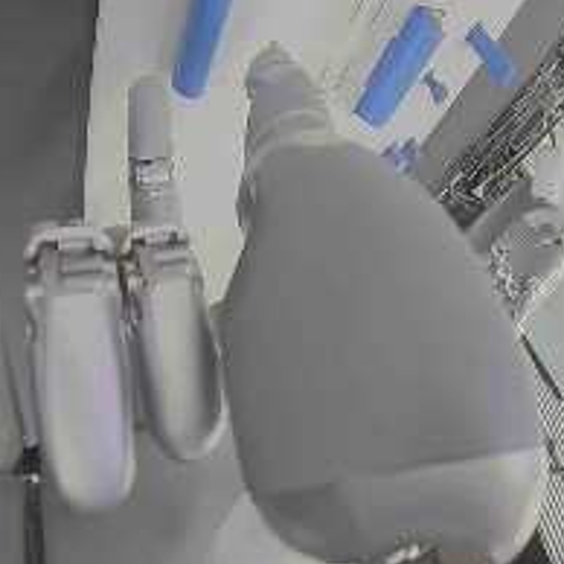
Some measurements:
Is point <452, 175> nearer the camera than point <65, 42>, or is it the reverse? Answer in a sentence.
=> Point <65, 42> sits closer.
Please determine how far apart point <225, 53> and point <452, 175> are. Answer in a sentence.
=> It's about 74.9 cm.
Could you estimate how far point <411, 33> is from the camera? Tell me briefly.
=> 18.4 cm, roughly.
Distance, point <111, 164> to point <65, 42>? Tell me briefly.
=> approx 5.7 cm
Point <225, 53> or point <391, 129>, which one's closer? Answer in a sentence.
=> Point <225, 53> sits closer.
